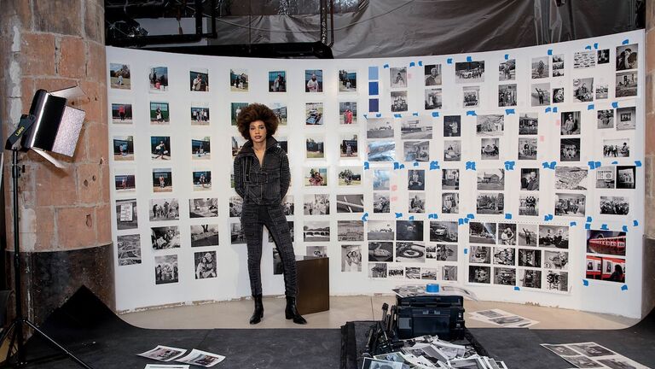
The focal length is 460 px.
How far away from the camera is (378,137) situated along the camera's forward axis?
454 cm

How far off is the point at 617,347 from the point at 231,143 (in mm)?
3545

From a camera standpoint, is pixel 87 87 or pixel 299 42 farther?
pixel 299 42

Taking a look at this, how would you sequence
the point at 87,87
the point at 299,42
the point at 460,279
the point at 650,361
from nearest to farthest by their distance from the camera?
the point at 650,361 → the point at 87,87 → the point at 460,279 → the point at 299,42

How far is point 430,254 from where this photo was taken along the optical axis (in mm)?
4473

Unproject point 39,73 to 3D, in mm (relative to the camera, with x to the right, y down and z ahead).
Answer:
(-2231, -856, 3533)

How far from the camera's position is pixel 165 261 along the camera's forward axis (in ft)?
14.0

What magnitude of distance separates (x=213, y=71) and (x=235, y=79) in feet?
0.72

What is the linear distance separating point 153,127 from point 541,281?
3.84m

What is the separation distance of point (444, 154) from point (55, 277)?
3546mm

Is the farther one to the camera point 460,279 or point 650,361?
point 460,279

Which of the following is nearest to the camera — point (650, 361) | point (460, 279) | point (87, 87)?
point (650, 361)

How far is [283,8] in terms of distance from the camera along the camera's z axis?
213 inches

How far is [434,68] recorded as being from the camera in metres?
4.42

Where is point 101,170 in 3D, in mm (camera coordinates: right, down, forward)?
(-1920, -120, 3881)

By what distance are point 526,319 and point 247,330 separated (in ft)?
7.56

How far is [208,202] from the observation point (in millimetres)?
4402

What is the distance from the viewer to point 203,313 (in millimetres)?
4098

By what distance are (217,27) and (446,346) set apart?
453 centimetres

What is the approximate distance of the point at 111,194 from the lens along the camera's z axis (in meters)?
4.07

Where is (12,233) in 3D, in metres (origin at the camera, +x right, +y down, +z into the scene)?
(-2.50, 0.39, 3.62)

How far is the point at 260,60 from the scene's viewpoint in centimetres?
446

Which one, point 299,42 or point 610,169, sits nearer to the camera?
point 610,169
